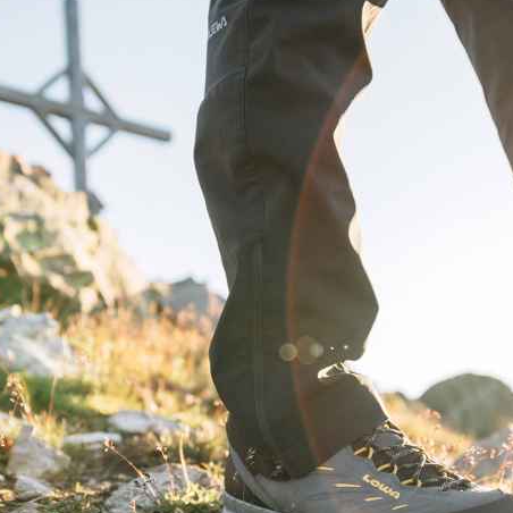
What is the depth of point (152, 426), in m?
1.667
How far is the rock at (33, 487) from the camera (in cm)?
110.1
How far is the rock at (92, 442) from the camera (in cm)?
144.2
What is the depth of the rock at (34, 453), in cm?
125.0
